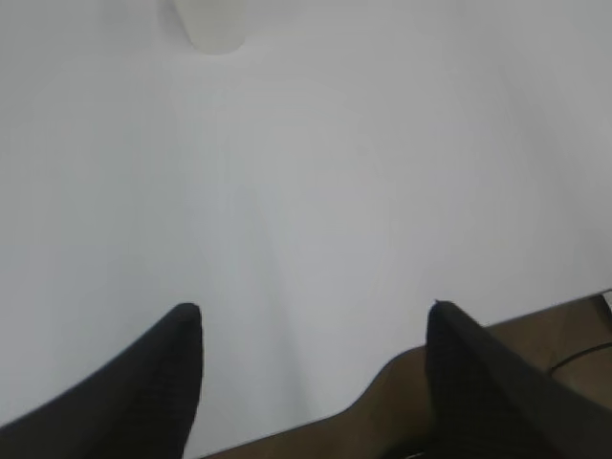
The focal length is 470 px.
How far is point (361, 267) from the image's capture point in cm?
34.4

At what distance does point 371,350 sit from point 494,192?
0.157 meters

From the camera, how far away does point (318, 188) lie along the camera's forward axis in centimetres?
37.2

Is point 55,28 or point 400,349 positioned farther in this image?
point 55,28

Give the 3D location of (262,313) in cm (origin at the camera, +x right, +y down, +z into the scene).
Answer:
(-3.1, 7.0, 33.1)

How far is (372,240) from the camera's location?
1.156 ft

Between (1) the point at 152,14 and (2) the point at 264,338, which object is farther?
(1) the point at 152,14

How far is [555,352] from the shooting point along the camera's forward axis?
31.5cm

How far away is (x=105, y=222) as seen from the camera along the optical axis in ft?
1.193

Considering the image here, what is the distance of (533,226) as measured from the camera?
35.4 cm

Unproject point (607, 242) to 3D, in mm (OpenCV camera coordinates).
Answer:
(221, 21, 347)

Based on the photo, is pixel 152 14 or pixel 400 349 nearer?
pixel 400 349

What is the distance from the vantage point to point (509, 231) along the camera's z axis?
35.3cm

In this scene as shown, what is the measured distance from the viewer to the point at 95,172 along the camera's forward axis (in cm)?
38.2

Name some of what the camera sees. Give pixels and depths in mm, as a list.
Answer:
- paper cup [213,26]: 422 mm

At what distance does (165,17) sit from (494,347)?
45.6 centimetres

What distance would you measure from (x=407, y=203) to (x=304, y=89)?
13.9 centimetres
